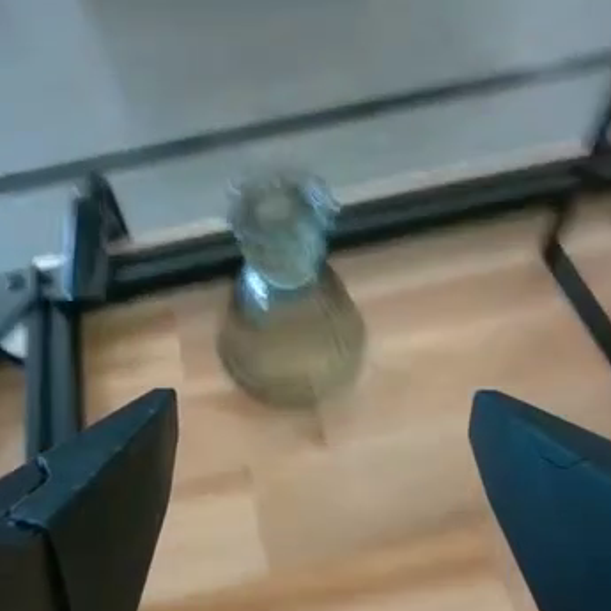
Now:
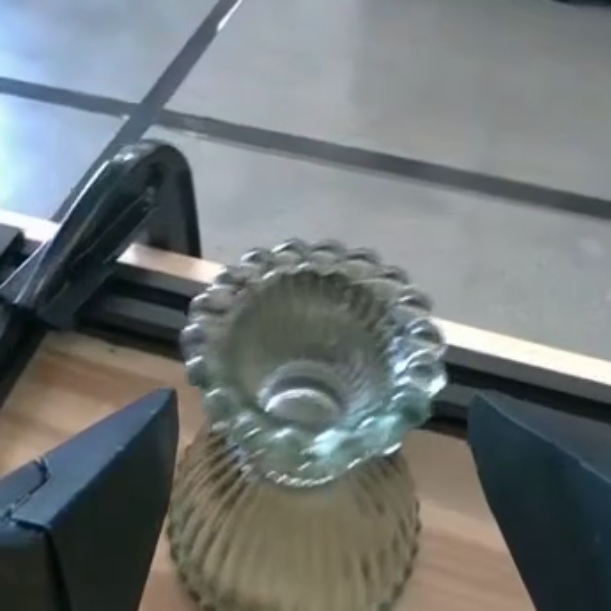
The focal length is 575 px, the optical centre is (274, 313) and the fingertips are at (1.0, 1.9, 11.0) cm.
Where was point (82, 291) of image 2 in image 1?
[100, 273]
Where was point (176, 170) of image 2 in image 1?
[104, 187]
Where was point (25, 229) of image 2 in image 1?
[35, 262]
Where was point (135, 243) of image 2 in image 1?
[101, 242]
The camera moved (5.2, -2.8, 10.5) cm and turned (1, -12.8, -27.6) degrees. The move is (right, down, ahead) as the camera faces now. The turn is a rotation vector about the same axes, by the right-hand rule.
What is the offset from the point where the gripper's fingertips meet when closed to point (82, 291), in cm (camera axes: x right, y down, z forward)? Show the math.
Match in image 1: (100, 273)
Lens distortion: small
Without the rotation = (100, 273) rotated by (-1, 12.8, 27.6) degrees = (263, 241)
Shift in x = 263 - 82 = 181 px
Pixels from centre = 263 - 274 = -11 px
Depth = (focal length * move right - pixels from centre * move ahead) / shift = (575 * 5.2 - (-11) * 10.5) / 181 = (2990 - (-115.5)) / 181 = 3105.5 / 181 = 17.2 cm
Right of the camera = (x - centre x) * depth / focal length = (82 - 274) * 17.2 / 575 = -5.7 cm
Down from the camera = (y - centre y) * depth / focal length = (291 - 313) * 17.2 / 575 = -0.7 cm
Offset = (right, down, depth) - fingertips = (-5.7, -0.7, 17.2) - (1.0, 1.9, 11.0) = (-6.7, -2.6, 6.2) cm
Between the fingers? no
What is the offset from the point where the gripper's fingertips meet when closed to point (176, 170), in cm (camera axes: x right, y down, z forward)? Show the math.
Match in image 1: (104, 187)
Lens distortion: small
Without the rotation = (104, 187) rotated by (-1, 12.8, 27.6) degrees = (305, 168)
Shift in x = 305 - 176 = 129 px
Pixels from centre = 305 - 274 = 31 px
Depth = (focal length * move right - pixels from centre * move ahead) / shift = (575 * 5.2 - 31 * 10.5) / 129 = (2990 - 325.5) / 129 = 2664.5 / 129 = 20.7 cm
Right of the camera = (x - centre x) * depth / focal length = (176 - 274) * 20.7 / 575 = -3.5 cm
Down from the camera = (y - centre y) * depth / focal length = (170 - 313) * 20.7 / 575 = -5.1 cm
Offset = (right, down, depth) - fingertips = (-3.5, -5.1, 20.7) - (1.0, 1.9, 11.0) = (-4.5, -7.0, 9.7) cm
Between the fingers? no
